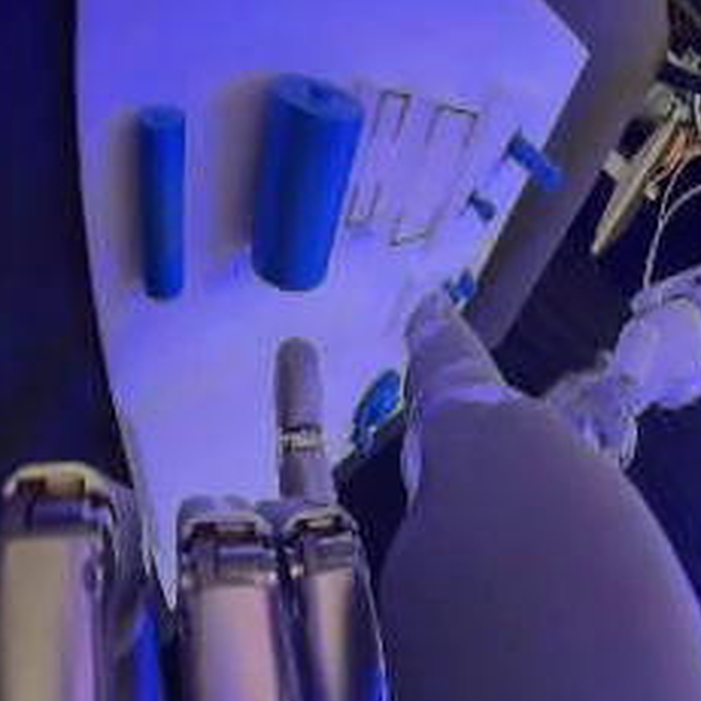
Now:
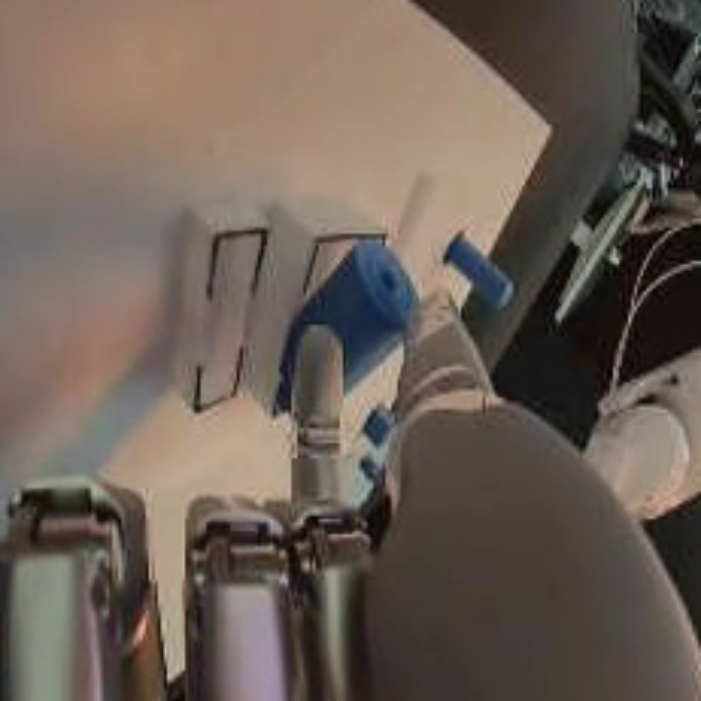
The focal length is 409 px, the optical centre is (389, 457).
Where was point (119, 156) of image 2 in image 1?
[324, 29]
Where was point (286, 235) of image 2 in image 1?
[415, 101]
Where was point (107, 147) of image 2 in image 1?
[318, 21]
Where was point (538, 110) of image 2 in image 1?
[577, 34]
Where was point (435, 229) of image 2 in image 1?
[498, 124]
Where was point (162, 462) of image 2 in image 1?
hidden
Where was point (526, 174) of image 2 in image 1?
[568, 89]
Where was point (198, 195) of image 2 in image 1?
[360, 67]
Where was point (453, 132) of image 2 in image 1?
[515, 47]
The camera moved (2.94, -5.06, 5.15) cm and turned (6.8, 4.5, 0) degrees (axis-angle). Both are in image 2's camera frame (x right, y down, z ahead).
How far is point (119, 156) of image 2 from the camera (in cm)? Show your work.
In image 1: (324, 29)
Lens distortion: too large to triangulate
Depth ~ 7.1 cm
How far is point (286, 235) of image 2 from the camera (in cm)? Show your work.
In image 1: (415, 101)
Lens distortion: too large to triangulate
Depth ~ 11.3 cm
